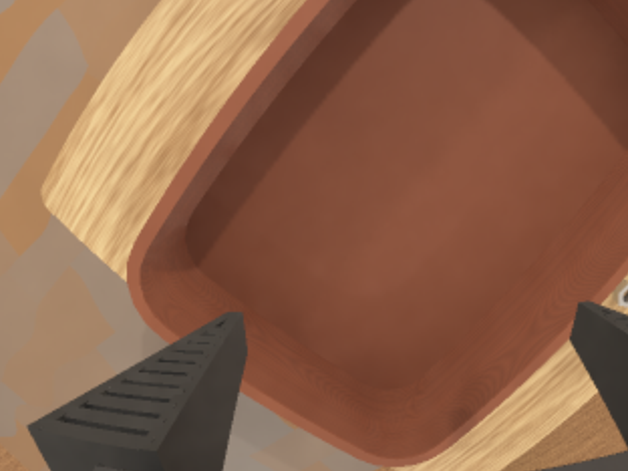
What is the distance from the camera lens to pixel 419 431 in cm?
22.2

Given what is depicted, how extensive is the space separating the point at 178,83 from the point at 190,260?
9.9 cm

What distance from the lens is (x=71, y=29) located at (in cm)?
21.3

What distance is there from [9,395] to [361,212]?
344 millimetres

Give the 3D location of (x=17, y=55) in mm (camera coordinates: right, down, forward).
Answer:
(-192, -112, 219)

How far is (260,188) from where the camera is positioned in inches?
9.13

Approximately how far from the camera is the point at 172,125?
227 millimetres

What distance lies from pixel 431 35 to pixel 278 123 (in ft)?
0.30

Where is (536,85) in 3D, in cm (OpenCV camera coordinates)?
(11.8, -8.1, 20.3)

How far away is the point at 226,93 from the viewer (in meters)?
0.22

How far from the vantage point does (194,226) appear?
0.24m

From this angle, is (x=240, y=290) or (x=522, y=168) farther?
(x=240, y=290)

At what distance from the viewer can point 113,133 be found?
23.1cm

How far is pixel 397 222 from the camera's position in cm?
23.3

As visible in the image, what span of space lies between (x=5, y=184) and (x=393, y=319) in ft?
0.89

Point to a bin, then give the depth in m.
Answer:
(439, 160), 0.221 m
